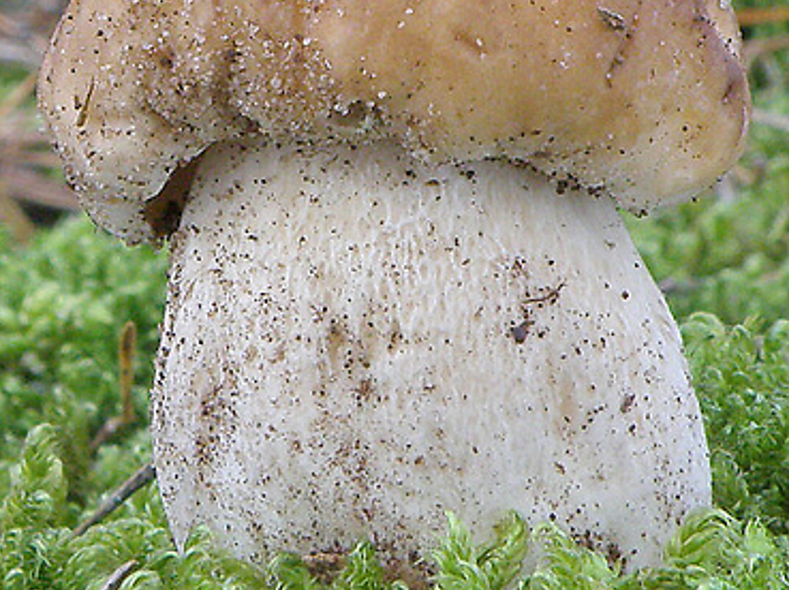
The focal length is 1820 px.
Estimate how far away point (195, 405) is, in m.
0.22
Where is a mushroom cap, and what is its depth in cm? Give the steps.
Pixel: (398, 7)
Opposite edges: (58, 26), (725, 1)
Size in pixels = √((725 - 58)² + (26 - 1)²) = 667 px
Real size ≈ 7.4 cm
Distance from the camera = focal length · real size / size in pixels = 1820 · 7.4 / 667 = 20.2 cm
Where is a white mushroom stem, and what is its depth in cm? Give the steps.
Pixel: (413, 362)
Opposite edges: (165, 319), (695, 409)
Size in pixels = √((695 - 165)² + (409 - 319)²) = 538 px
Real size ≈ 6.2 cm
Distance from the camera = focal length · real size / size in pixels = 1820 · 6.2 / 538 = 21.0 cm
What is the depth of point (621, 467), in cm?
21.1
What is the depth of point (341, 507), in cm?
21.0
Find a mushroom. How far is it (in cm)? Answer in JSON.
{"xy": [407, 174], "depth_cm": 21.2}
